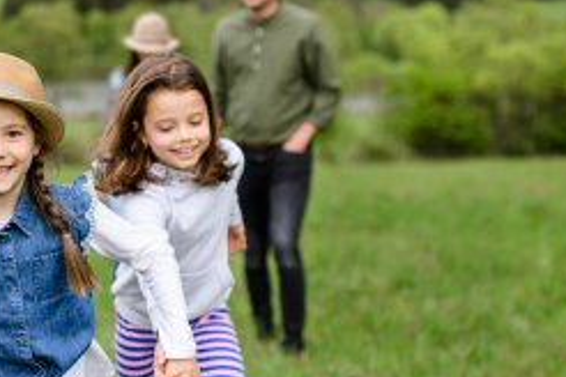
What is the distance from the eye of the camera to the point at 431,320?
6066 millimetres

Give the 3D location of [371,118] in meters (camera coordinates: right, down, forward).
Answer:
(5.68, -4.71, 49.15)

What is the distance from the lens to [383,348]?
5.37 m

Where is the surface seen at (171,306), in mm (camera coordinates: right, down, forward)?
(-356, 372, 2259)

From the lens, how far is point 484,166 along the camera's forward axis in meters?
24.4

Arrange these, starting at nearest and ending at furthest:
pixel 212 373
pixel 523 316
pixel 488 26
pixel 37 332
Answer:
pixel 37 332 → pixel 212 373 → pixel 523 316 → pixel 488 26

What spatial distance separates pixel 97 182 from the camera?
2738mm

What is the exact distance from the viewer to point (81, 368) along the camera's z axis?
235cm

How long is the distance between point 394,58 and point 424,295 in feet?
209

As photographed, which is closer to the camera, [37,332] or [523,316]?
[37,332]

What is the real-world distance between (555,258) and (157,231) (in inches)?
270

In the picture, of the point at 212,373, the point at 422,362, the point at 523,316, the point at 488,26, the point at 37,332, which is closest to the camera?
the point at 37,332

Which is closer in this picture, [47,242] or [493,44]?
[47,242]

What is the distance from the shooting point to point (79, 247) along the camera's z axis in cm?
232

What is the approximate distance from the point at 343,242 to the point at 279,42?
4.27 meters

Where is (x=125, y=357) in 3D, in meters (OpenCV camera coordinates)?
(-0.62, 0.65, 2.77)

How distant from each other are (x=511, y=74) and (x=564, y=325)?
44.9 m

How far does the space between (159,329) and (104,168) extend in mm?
770

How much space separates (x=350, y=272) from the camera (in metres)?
7.65

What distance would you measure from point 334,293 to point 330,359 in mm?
1776

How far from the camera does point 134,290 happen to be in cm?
270

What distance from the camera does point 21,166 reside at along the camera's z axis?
2.14 m

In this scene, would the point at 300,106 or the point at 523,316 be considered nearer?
the point at 300,106
